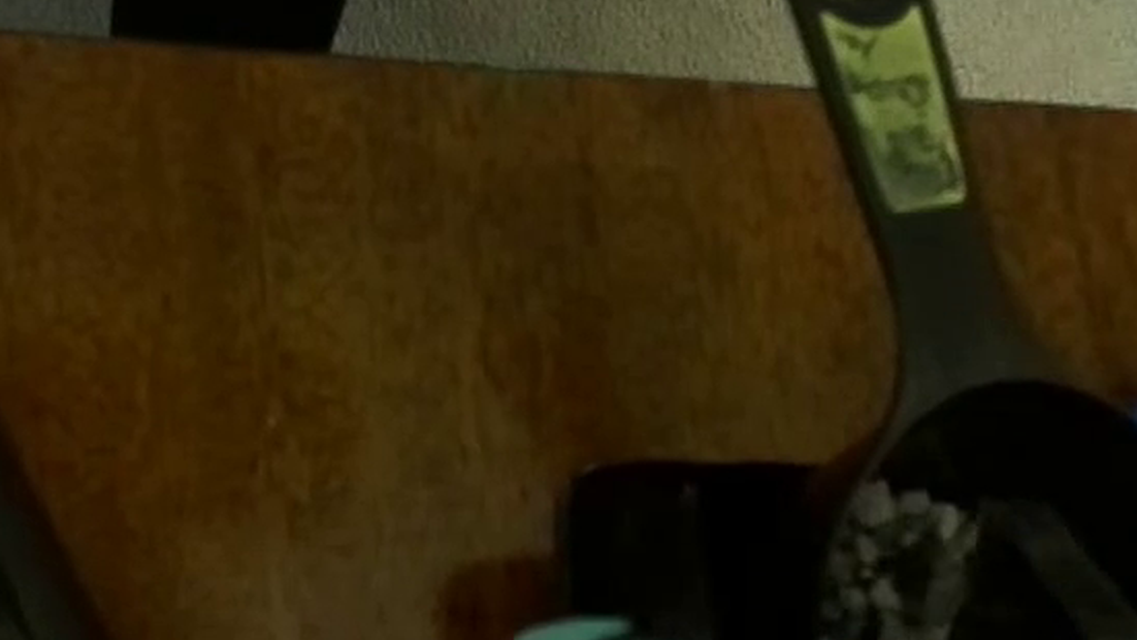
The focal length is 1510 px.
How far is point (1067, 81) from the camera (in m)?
1.27
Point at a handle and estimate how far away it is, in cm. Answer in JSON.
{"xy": [964, 347], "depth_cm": 18.8}
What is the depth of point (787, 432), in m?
0.25
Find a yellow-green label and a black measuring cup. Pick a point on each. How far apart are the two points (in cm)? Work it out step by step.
Yellow-green label: pixel (882, 58), depth ≈ 18.9 cm
Black measuring cup: pixel (1001, 434), depth ≈ 19.7 cm
Gap across the image ≈ 5.0 cm
Depth gap = 19.7 − 18.9 = 0.8 cm
Distance = √(gap across the image² + depth gap²) = √(5.0² + 0.8²) = 5.1 cm
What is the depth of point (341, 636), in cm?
21.9
